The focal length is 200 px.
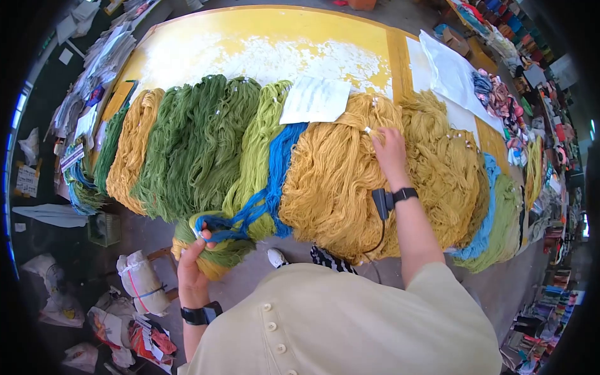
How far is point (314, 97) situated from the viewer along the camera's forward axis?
59.7 cm

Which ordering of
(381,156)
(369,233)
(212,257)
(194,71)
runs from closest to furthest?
(212,257) < (381,156) < (369,233) < (194,71)

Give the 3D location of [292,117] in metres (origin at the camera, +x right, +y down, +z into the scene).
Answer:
(-0.024, -0.219, 0.583)

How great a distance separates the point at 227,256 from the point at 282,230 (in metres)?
0.283

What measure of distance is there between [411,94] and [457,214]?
1.817 feet

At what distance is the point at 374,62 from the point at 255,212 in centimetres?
82.4

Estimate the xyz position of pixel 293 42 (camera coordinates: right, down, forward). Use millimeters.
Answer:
(-32, -673, 722)

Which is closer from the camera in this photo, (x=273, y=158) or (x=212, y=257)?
(x=212, y=257)

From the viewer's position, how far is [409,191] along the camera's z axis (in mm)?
371

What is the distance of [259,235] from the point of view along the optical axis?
57.5 centimetres

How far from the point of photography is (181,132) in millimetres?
537

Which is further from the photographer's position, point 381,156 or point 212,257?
point 381,156

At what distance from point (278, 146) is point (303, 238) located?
30.1cm

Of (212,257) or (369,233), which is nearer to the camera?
(212,257)

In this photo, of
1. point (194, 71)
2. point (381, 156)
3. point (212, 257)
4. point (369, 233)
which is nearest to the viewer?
point (212, 257)

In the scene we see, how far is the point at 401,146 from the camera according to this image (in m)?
0.418

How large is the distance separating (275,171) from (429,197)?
0.492 metres

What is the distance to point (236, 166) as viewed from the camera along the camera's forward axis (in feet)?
1.896

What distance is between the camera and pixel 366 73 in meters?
0.714

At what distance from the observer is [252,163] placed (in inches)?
23.22

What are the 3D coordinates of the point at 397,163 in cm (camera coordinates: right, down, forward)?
(22.2, -5.6, 40.6)

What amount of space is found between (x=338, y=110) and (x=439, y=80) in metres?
0.710

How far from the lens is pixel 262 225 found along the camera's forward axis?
0.556 m
